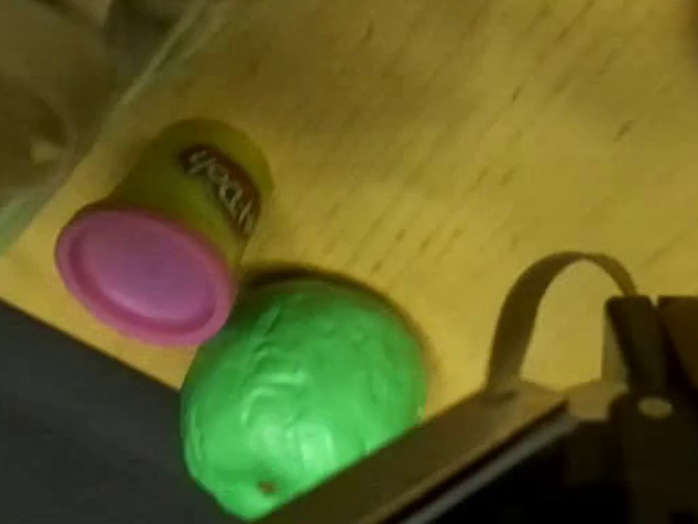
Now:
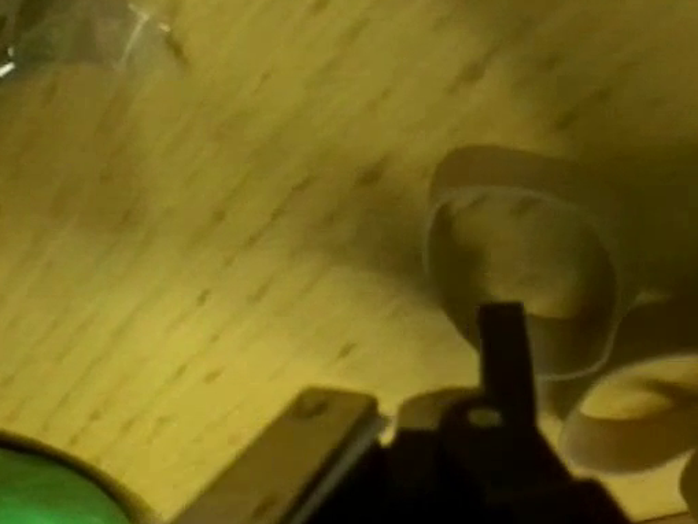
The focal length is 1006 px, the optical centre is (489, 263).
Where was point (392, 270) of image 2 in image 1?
[670, 44]
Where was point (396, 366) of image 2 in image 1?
[661, 140]
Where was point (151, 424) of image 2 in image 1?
[446, 236]
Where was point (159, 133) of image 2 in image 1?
out of view
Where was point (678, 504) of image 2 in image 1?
out of view
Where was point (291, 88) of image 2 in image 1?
out of view
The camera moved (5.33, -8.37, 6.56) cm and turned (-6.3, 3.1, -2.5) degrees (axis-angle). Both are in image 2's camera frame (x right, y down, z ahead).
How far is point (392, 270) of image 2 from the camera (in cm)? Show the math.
Same point in image 1: (670, 44)
Lens distortion: small
With the camera's turn undone = (670, 44) rotated by (6.3, -3.1, 2.5) degrees = (631, -66)
Parallax in y = -66 − 270 = -336 px
Pixels from centre = -66 − 263 = -329 px
Depth = (focal length × move down − pixels from centre × move ahead) / parallax = (1006 × (-8.37) − (-329) × 6.56) / (-336) = (-8420.22 − (-2158.24)) / (-336) = -6261.98 / (-336) = 18.6 cm
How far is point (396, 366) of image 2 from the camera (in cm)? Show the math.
Same point in image 1: (661, 140)
Lens distortion: small
With the camera's turn undone = (661, 140) rotated by (6.3, -3.1, 2.5) degrees = (616, 34)
Parallax in y = 34 − 366 = -332 px
Pixels from centre = 34 − 263 = -229 px
Depth = (focal length × move down − pixels from centre × move ahead) / parallax = (1006 × (-8.37) − (-229) × 6.56) / (-332) = (-8420.22 − (-1502.24)) / (-332) = -6917.98 / (-332) = 20.8 cm
